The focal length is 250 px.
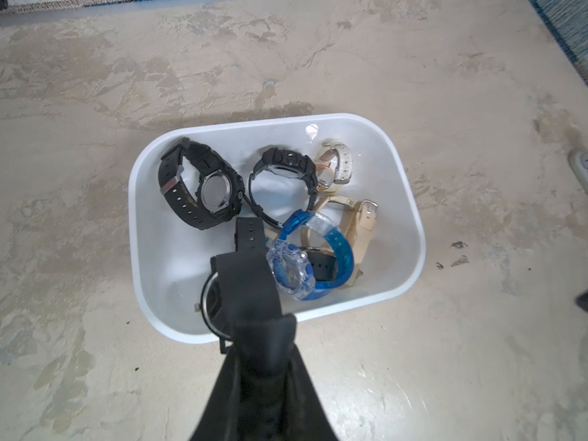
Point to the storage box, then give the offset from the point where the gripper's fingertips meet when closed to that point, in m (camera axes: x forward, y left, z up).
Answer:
(414, 214), offset (0.148, -0.121, 0.054)

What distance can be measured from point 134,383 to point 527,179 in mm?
511

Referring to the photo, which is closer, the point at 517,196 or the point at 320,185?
the point at 320,185

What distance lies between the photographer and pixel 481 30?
430mm

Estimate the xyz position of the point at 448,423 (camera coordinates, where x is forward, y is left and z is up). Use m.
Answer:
(0.265, -0.147, -0.183)

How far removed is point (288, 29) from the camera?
342mm

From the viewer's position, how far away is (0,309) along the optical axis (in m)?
0.189

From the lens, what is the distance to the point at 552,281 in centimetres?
33.6

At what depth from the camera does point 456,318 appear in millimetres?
294

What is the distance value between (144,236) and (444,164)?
1.175 feet

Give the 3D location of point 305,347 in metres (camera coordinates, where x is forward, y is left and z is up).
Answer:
(0.248, -0.009, -0.116)

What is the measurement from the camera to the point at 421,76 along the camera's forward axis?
1.230 ft

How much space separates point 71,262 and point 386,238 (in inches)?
12.29

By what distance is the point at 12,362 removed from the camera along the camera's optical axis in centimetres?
18.4

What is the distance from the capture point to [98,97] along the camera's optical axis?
0.254m

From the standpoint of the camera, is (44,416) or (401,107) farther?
(401,107)

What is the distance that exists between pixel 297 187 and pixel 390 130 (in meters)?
0.152

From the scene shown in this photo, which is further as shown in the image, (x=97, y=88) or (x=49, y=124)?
(x=97, y=88)
